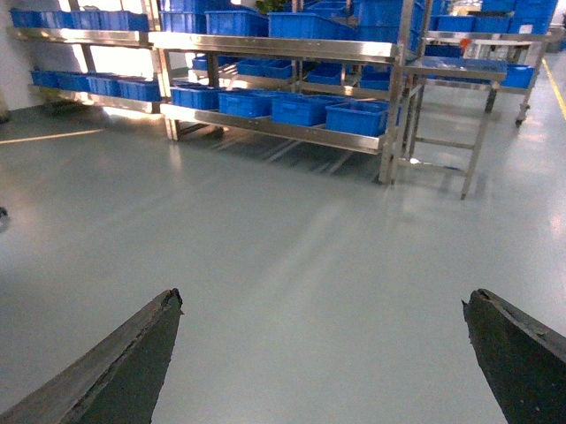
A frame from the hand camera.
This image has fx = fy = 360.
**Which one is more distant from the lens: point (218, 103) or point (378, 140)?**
point (218, 103)

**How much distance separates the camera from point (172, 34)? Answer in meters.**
2.62

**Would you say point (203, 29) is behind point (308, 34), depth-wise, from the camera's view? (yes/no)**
yes

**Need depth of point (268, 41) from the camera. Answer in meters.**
2.28

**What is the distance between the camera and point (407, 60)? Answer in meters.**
2.32

